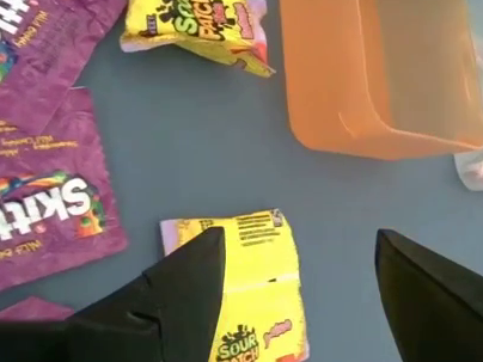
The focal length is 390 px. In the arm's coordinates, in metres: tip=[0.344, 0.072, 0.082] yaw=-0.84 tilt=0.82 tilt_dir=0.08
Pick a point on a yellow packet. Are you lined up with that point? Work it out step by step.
Yellow packet: pixel (240, 305)
Where the gripper would land if lowered vertically: (183, 256)
Error right in the picture ≈ 0.027 m
Error up in the picture ≈ -0.022 m
Picture right, in the arm's axes = (cos(yaw), sin(yaw)) = (cos(-0.84), sin(-0.84)) = (0.667, -0.745)
Picture up, in the arm's axes = (-sin(yaw), cos(yaw)) = (0.745, 0.667)
Move = error right * picture right + error up * picture up = 0.027 * (0.667, -0.745) + (-0.022) * (0.745, 0.667) = (0.002, -0.035) m
Target = tip + move = (0.344, 0.072) + (0.002, -0.035) = (0.346, 0.037) m
Length of the move = sqrt(0.002^2 + (-0.035)^2) = 0.035 m
Lined up (within 0.02 m)? 0.035 >= 0.02, so no
